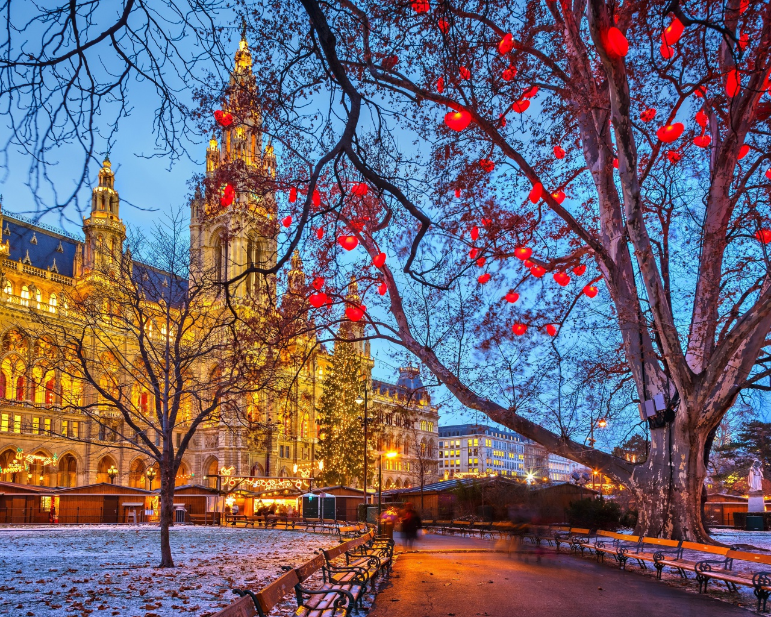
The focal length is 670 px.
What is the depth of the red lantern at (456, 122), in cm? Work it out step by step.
Opposite edges: (444, 119), (471, 119)
Physical size ~ 36.2 cm
Size in the image = 471 - 444 = 27 px
Depth = focal length * physical size / size in the image = 670 * 36.2 / 27 = 898.3 cm
